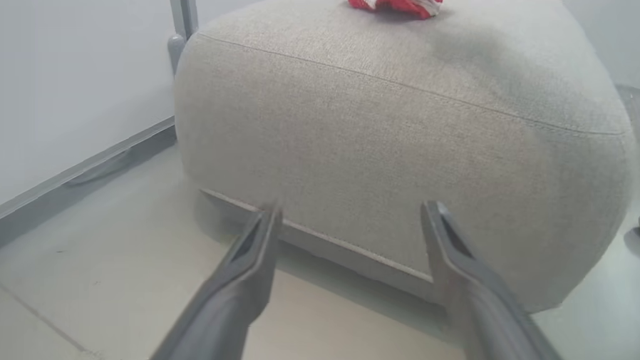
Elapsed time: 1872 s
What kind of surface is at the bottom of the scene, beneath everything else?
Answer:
A smooth, pale floor
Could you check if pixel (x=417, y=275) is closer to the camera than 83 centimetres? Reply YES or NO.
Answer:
YES.
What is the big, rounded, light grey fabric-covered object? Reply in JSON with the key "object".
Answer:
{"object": "ottoman"}
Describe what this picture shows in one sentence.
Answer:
A gripper's two open dark jaws point toward a light grey upholstered ottoman with a crumpled red and white item on top, standing on a pale floor.
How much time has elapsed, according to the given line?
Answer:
The elapsed time is 1872 seconds.
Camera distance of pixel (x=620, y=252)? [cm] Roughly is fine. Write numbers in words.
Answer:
Fifty-nine centimetres.
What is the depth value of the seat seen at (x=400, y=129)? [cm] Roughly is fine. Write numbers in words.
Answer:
Thirty-two centimetres.
